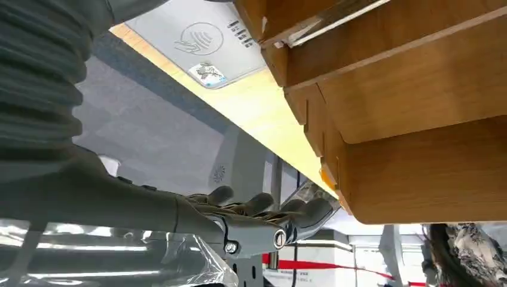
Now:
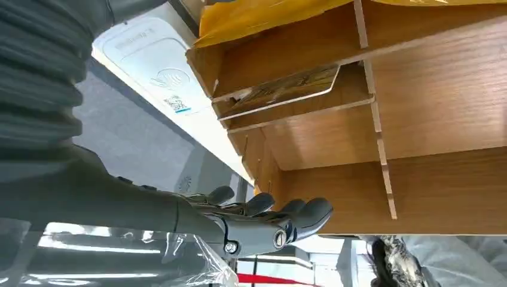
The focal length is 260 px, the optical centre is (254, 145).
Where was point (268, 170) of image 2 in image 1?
[333, 143]
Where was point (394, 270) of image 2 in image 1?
[462, 255]
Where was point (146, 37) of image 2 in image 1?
out of view
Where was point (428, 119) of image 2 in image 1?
out of view
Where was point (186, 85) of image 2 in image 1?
[218, 45]
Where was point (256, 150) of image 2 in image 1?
[318, 117]
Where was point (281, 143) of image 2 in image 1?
[348, 107]
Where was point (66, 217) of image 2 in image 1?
on the gripper
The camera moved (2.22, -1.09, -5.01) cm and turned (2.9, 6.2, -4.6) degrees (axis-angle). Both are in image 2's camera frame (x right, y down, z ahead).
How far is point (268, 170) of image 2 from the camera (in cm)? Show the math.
In image 1: (333, 143)
Lens distortion: small
Without the rotation = (333, 143) rotated by (-2.9, -6.2, 4.6) degrees = (303, 161)
Shift in x = 303 - 268 = 35 px
Pixels from centre = 303 - 254 = 49 px
Depth = (focal length * move right - pixels from centre * move ahead) / shift = (260 * 2.22 - 49 * (-5.01)) / 35 = (577.2 - (-245.49)) / 35 = 822.69 / 35 = 23.5 cm
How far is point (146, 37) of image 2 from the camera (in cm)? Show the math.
In image 1: out of view, so can't triangulate
Depth by eye ≈ 19.8 cm
